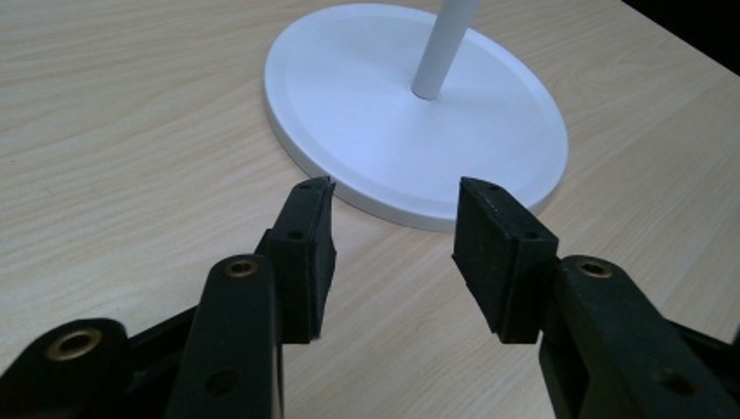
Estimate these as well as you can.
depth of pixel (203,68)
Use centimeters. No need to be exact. Looks like 24 centimeters.
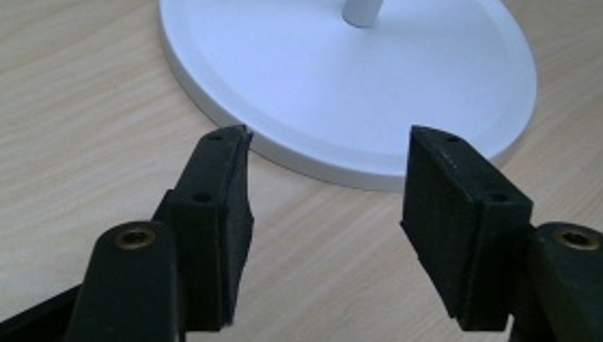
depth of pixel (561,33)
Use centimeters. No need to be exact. Looks like 31 centimeters.
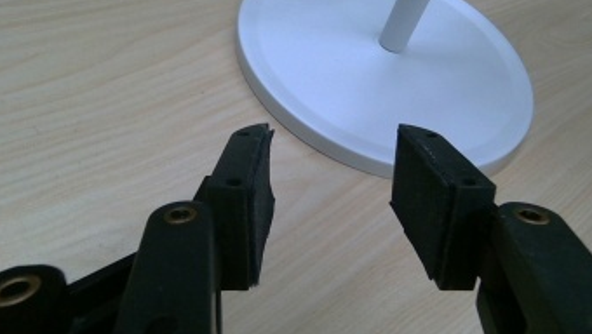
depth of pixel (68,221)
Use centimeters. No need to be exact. Looks like 16 centimeters.
